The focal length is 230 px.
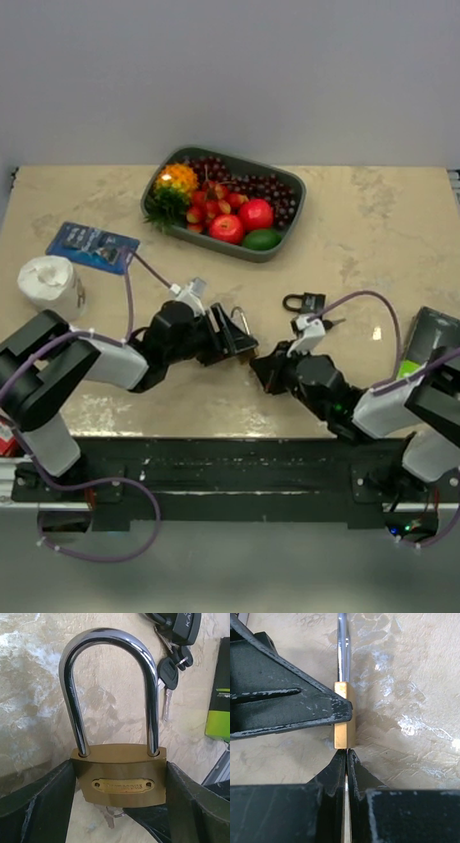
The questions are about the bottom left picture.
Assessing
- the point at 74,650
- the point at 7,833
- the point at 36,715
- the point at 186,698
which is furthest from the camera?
the point at 186,698

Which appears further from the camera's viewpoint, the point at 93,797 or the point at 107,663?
the point at 107,663

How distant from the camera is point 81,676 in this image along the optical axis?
0.16 metres

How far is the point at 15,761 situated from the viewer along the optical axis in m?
0.13

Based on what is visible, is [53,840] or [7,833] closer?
[7,833]

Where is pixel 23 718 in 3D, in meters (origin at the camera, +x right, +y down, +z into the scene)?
(-0.051, -0.006, 0.132)

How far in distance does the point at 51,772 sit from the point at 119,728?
0.09m

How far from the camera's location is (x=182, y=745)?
0.32 m

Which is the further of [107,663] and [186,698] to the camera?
[186,698]

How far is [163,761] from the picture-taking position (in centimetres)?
13.1

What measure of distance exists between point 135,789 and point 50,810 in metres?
0.06

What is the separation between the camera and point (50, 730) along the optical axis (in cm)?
14.7

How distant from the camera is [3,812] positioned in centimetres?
7.4

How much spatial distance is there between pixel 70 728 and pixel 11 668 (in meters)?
0.05

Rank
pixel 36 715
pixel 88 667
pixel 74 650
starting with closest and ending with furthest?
pixel 74 650, pixel 36 715, pixel 88 667

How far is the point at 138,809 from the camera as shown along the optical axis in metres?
0.16

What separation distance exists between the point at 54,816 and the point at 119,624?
150 millimetres

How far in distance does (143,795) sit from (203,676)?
27.7cm

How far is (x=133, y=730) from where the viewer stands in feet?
0.72

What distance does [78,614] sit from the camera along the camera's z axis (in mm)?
152

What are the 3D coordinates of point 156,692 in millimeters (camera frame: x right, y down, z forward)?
(20, -17, 110)

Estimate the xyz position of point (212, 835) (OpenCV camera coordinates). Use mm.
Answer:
(26, 28, 58)

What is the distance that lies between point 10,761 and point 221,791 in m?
0.15
